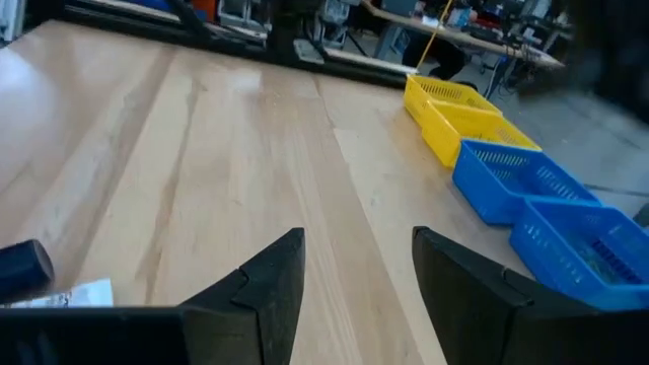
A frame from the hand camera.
Would a sideways shift to the camera's left take the gripper toward or away from the white tube located at [74, 294]?
(1) toward (2) away from
(1) toward
If this photo were placed immediately to the right of another photo, would the white tube located at [74, 294] be closer to the join than to this photo's outer edge?
(1) no (2) yes
(2) yes
